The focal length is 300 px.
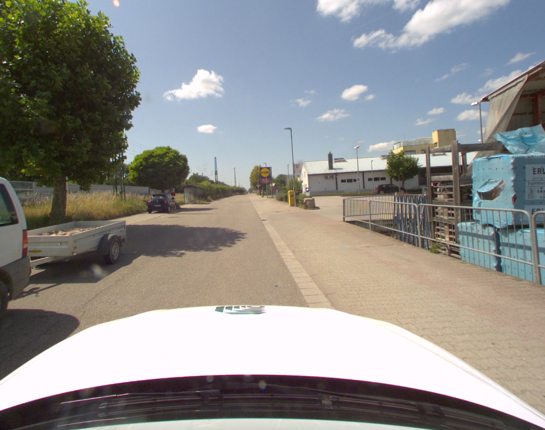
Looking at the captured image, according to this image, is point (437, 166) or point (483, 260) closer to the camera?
point (483, 260)

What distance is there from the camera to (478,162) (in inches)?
251

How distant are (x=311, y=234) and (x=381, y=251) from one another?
3.26 meters

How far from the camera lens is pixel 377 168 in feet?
195

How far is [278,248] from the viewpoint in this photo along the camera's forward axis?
8.12 meters

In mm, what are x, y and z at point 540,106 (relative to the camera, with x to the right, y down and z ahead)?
(10339, -4232, 12980)

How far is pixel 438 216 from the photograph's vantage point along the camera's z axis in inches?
327

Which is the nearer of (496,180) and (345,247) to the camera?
(496,180)

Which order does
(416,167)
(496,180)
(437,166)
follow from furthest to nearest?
(437,166), (416,167), (496,180)

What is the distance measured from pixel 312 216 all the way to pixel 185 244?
28.3 ft

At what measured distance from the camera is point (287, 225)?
12993mm

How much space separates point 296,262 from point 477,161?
4.02m

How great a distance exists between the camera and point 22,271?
3.66 meters

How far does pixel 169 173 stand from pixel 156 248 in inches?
779

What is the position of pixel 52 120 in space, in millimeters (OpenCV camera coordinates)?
(-7048, -2971, 8747)

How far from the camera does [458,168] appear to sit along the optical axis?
23.7 ft

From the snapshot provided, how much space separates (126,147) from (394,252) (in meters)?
12.1

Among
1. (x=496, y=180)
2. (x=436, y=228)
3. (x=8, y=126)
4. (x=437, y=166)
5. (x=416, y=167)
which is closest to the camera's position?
(x=496, y=180)

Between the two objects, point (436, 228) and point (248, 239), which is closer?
point (436, 228)

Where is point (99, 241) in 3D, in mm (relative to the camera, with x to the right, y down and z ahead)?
(-3702, 567, 6142)

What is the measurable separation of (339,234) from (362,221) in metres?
3.72

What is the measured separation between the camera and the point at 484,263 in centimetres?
650

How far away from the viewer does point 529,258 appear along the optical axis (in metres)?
5.58
